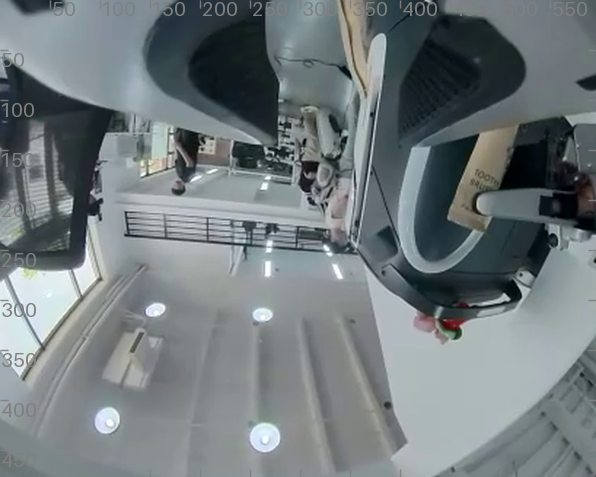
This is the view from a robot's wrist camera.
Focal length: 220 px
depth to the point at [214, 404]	433 centimeters
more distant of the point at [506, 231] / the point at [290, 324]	the point at [290, 324]
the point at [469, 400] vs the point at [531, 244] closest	the point at [531, 244]
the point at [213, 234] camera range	672 centimeters
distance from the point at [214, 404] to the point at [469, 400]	556 centimeters
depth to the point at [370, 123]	65 centimeters
